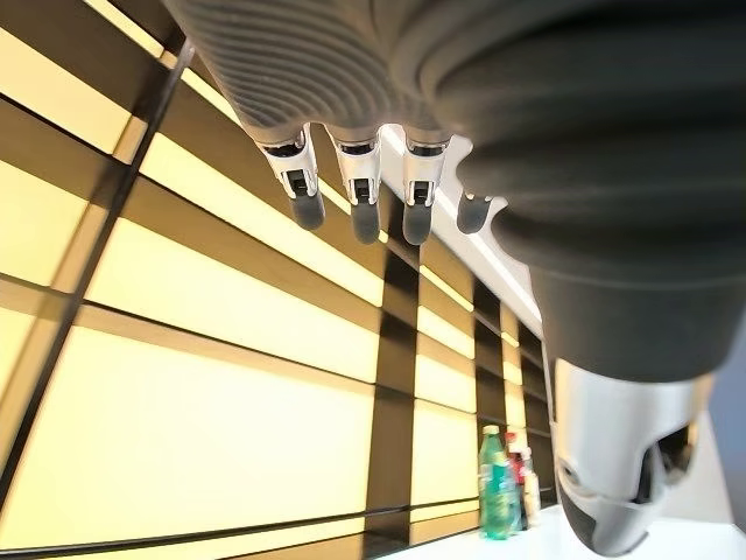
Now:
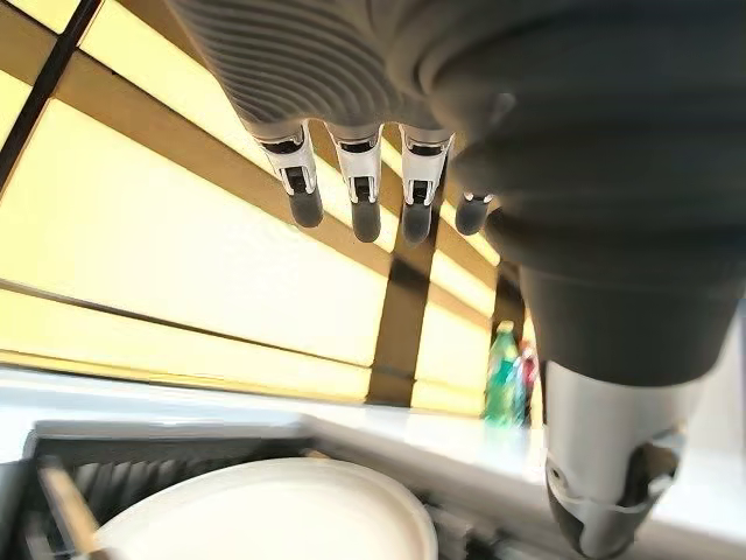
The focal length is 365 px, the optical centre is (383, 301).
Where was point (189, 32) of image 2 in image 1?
on the gripper
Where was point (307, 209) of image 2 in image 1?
on the gripper
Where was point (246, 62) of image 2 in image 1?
on the gripper
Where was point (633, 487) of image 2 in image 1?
on the gripper
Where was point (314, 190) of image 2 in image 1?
on the gripper
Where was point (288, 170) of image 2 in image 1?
on the gripper
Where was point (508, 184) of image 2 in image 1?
on the gripper
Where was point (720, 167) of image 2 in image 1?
on the gripper
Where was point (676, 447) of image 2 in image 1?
on the gripper
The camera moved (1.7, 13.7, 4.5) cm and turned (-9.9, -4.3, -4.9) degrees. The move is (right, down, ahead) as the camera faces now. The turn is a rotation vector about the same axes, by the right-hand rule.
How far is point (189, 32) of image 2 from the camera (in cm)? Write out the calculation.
In image 1: it moves with the camera, so can't triangulate
Estimated depth ≈ 6.0 cm
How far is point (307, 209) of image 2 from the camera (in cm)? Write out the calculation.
In image 1: it moves with the camera, so can't triangulate
Estimated depth ≈ 15.0 cm
